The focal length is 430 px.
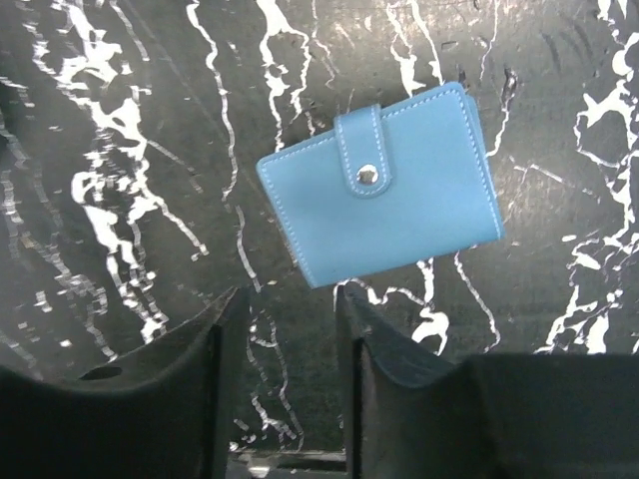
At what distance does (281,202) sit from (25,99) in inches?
6.40

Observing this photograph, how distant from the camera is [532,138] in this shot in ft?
0.68

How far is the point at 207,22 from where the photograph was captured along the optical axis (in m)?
0.21

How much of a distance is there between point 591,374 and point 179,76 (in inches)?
9.21

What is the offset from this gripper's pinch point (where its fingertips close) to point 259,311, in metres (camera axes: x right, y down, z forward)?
(-0.027, 0.026, 0.120)

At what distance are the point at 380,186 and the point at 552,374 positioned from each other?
0.18 meters

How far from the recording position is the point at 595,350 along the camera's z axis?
24.0 cm

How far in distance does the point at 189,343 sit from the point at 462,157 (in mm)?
154

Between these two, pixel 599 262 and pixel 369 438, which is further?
pixel 599 262

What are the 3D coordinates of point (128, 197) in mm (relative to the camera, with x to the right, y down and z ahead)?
(-114, -25, 255)

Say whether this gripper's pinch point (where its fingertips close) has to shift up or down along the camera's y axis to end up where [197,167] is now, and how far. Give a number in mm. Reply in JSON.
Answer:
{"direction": "up", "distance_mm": 60}

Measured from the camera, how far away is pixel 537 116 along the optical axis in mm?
204

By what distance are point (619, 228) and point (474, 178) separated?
0.08 meters

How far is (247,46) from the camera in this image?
0.21 meters

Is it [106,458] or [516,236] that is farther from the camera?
[516,236]

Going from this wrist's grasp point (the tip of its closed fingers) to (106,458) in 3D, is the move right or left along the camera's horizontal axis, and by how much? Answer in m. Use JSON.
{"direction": "left", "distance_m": 0.016}

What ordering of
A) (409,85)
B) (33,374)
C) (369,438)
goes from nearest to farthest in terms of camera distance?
(369,438) → (409,85) → (33,374)

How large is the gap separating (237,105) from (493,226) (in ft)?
0.47

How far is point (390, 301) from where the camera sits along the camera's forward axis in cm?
25.1

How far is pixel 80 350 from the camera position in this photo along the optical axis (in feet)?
1.00

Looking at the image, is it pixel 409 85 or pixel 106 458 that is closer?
pixel 106 458

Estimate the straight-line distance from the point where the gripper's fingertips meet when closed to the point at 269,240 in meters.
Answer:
0.10

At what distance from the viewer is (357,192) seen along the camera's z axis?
8.31 inches

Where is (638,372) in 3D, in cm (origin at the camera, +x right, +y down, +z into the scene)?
(2.5, 1.0, 3.3)

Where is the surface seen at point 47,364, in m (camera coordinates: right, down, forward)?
(-0.204, 0.094, 0.317)

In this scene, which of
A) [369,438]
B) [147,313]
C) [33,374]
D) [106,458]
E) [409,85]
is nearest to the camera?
[106,458]

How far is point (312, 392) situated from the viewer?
284 mm
